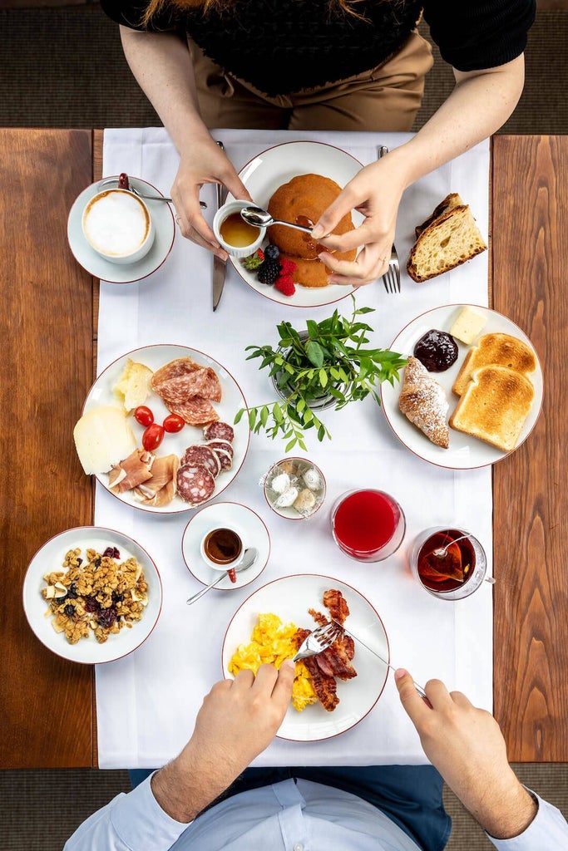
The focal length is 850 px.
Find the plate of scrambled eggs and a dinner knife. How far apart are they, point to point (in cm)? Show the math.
Plate of scrambled eggs: at (277, 645), depth ≈ 117.5 cm
Dinner knife: at (218, 260), depth ≈ 120.7 cm
Gap across the image ≈ 54.2 cm
Depth gap = 120.7 − 117.5 = 3.2 cm
Distance = √(gap across the image² + depth gap²) = √(54.2² + 3.2²) = 54.3 cm
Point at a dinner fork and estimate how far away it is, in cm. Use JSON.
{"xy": [392, 262], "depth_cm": 120.6}
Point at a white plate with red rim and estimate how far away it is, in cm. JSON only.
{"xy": [161, 412], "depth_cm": 121.0}
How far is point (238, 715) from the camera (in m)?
1.087
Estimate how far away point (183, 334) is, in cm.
122.5
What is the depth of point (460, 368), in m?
1.217
